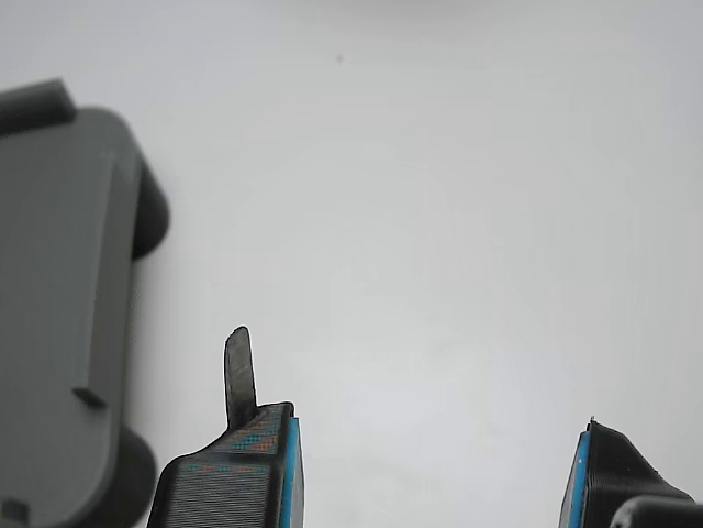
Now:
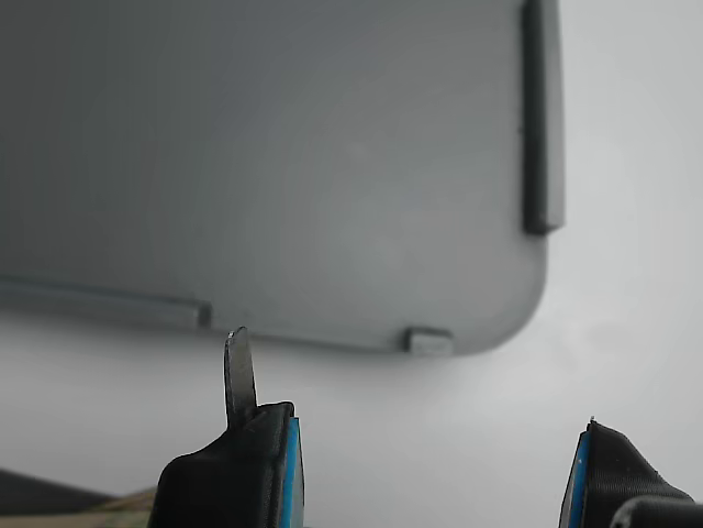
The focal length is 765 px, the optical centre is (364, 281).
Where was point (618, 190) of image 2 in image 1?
[267, 353]
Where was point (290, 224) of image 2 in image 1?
out of view
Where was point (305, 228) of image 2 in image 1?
out of view
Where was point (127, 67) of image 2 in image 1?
out of view
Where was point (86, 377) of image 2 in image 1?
out of view
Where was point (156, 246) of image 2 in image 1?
out of view
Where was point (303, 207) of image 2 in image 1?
out of view
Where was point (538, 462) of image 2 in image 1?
out of view
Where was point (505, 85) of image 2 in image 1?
[87, 266]
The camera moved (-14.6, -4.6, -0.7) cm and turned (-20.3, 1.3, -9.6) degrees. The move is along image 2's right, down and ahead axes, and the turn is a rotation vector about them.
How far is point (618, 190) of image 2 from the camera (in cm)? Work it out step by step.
Same point in image 1: (267, 353)
Lens distortion: too large to triangulate
Estimated depth: about 29.7 cm
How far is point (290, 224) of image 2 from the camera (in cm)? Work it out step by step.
Same point in image 1: out of view, so can't triangulate
Estimated depth: about 25.0 cm
